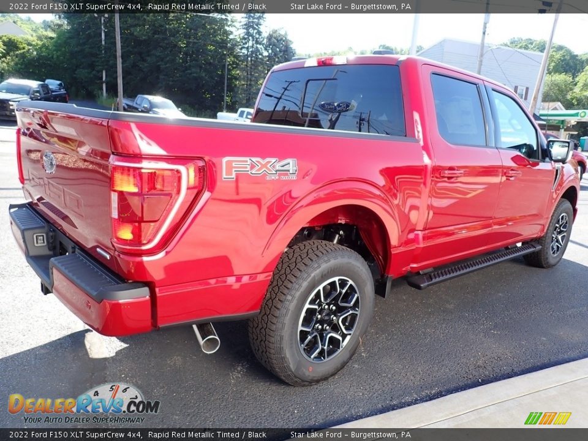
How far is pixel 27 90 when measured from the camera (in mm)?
18797

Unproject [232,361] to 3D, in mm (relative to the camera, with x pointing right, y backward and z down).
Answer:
(-402, -2930, 919)

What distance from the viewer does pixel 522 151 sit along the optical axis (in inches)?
166

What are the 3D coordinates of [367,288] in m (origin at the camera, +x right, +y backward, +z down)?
(0.47, -2.86, 0.44)

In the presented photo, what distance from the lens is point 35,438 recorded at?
220 cm

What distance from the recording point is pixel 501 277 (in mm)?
5004

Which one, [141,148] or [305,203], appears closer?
[141,148]

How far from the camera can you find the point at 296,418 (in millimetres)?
2430

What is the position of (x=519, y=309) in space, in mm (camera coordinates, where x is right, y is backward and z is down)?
(2074, -4117, 819)

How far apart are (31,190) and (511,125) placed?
160 inches

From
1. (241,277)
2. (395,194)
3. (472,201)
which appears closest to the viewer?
(241,277)

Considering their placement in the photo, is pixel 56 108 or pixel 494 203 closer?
pixel 56 108

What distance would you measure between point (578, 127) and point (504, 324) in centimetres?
5454

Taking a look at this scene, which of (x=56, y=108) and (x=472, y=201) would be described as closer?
(x=56, y=108)

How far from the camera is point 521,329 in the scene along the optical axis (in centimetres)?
371

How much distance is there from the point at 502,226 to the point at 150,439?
134 inches

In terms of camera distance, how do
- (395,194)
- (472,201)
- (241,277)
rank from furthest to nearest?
(472,201), (395,194), (241,277)

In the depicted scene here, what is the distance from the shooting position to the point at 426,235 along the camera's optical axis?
3.29m

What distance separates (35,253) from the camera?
107 inches

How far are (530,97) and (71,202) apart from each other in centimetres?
4528

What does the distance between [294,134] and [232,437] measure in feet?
5.19

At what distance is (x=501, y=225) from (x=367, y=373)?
2074mm

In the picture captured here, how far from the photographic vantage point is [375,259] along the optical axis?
3182 mm
